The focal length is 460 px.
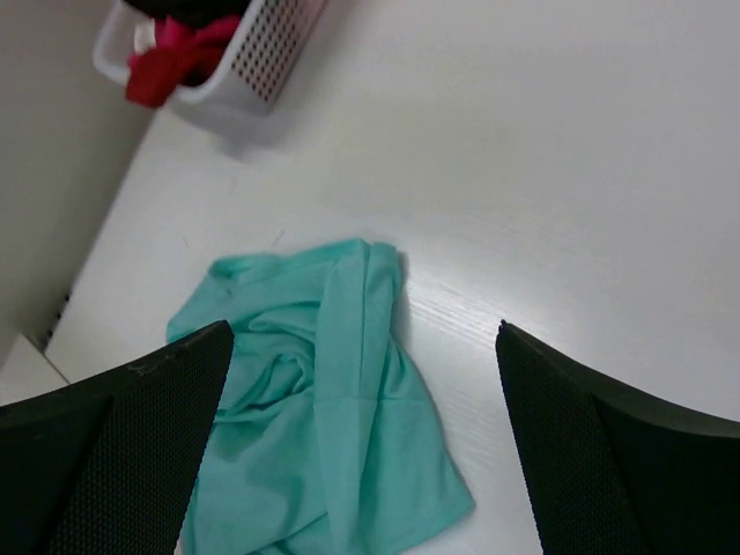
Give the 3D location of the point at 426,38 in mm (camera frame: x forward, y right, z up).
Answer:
(464, 47, 243)

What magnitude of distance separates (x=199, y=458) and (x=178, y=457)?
15 mm

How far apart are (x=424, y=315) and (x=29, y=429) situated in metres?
0.34

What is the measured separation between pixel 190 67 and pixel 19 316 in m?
0.48

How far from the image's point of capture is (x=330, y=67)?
516mm

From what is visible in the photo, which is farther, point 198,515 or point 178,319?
point 178,319

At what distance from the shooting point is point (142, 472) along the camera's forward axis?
0.312ft

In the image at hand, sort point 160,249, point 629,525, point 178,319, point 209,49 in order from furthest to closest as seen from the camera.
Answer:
1. point 160,249
2. point 178,319
3. point 209,49
4. point 629,525

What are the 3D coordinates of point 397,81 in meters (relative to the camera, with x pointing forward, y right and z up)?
(0.468, 0.018, 0.199)

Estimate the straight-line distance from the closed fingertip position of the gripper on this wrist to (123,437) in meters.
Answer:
0.08

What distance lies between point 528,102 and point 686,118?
0.12m

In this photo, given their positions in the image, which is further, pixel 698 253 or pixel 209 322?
pixel 209 322

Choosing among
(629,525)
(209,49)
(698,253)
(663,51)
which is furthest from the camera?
(209,49)

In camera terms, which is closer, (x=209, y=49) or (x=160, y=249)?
(x=209, y=49)

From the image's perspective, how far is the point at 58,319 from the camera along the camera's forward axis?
70.0 centimetres

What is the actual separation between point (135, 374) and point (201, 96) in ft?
1.37

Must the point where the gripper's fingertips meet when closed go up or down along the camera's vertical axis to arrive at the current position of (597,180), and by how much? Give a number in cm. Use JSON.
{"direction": "up", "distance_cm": 9.3}

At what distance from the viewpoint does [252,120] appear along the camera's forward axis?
556mm

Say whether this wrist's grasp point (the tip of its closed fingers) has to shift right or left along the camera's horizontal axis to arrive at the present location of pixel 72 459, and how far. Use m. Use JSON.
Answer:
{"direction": "left", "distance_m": 0.045}

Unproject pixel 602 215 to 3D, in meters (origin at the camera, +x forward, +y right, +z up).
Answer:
(0.348, 0.172, 0.045)

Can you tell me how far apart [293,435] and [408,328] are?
136 millimetres

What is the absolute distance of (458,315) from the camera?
0.38 metres

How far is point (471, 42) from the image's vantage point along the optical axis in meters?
0.44

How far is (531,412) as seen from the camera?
0.12 meters

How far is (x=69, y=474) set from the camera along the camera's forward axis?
7.3 cm

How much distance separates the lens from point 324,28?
1.757 feet

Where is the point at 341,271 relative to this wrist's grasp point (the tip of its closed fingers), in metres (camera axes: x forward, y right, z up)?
(0.252, -0.028, 0.022)
